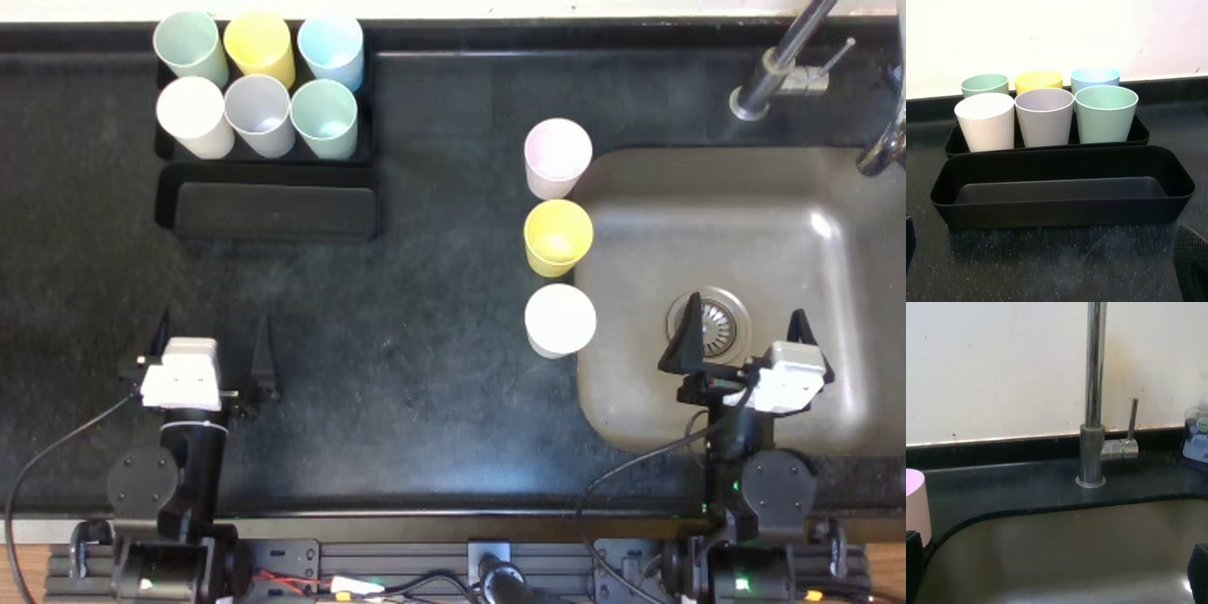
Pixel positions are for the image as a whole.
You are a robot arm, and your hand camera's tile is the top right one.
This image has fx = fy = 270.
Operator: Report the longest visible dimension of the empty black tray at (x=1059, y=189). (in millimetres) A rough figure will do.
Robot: 268 mm
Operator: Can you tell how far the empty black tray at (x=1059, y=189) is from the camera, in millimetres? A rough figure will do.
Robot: 333 mm
